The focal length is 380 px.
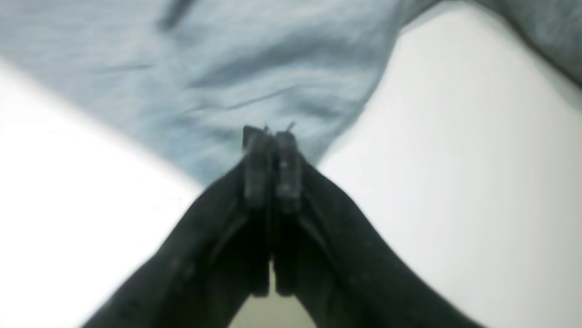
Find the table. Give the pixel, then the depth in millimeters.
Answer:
[483,175], 222 millimeters

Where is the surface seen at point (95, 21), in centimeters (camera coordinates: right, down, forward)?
(-8.6, -6.2, 16.5)

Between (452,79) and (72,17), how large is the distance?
0.204 metres

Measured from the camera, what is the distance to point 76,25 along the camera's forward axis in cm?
16.1

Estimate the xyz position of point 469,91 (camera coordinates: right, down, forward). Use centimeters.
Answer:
(10.8, -4.3, 23.4)

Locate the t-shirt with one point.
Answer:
[242, 36]

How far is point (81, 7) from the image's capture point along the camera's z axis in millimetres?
164

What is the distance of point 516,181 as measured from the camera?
23.1 centimetres

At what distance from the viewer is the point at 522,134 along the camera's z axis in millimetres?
241

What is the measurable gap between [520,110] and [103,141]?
243 mm

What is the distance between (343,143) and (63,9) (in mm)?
141

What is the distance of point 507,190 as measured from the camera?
8.94 inches

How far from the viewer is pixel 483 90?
0.239 meters

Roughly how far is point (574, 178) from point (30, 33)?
313mm

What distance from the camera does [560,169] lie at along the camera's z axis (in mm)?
246

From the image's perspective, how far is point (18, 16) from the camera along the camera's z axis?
154 mm
